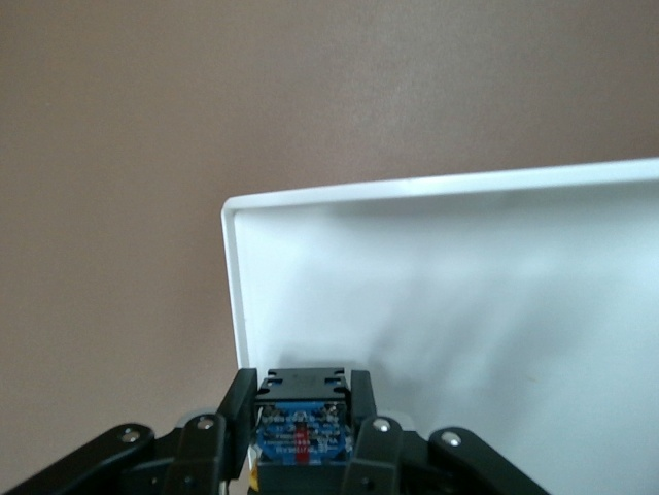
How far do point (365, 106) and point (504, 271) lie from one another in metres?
0.12

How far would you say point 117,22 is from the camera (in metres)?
0.26

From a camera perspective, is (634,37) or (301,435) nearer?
(301,435)

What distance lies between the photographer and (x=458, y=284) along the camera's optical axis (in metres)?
0.21

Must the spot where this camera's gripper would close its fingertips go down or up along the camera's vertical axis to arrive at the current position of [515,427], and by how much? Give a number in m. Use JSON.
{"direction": "down", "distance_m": 0.040}

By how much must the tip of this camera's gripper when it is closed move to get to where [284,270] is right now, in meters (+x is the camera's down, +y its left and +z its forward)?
(-0.049, 0.014, 0.041)

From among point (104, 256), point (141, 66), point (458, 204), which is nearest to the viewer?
point (458, 204)

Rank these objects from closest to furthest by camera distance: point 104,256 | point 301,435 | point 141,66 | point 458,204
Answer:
point 301,435
point 458,204
point 141,66
point 104,256

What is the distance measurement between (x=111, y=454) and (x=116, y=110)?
24.2 cm

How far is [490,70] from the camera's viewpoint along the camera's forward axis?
0.22m

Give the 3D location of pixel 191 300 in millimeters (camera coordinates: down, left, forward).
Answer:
(36, 99, 279)

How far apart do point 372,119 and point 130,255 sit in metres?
0.19

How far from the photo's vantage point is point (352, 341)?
216mm

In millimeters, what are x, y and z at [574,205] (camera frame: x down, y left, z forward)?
(-22, -123, 201)

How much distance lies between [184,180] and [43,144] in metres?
0.12

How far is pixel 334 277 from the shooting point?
20.7 cm

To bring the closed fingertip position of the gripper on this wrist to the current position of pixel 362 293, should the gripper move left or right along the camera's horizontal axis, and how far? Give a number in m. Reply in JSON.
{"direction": "right", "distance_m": 0.027}

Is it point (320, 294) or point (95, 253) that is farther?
point (95, 253)

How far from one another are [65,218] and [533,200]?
0.31 m

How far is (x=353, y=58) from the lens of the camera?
236mm

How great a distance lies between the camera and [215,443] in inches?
4.27

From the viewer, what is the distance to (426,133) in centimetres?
23.4

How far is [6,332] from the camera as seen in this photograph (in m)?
0.32

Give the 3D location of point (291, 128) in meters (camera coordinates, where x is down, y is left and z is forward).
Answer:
(-0.076, 0.025, 0.249)

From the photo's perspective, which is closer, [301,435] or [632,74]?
[301,435]

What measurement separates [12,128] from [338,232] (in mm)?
264

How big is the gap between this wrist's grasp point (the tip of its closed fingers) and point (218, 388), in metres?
0.14
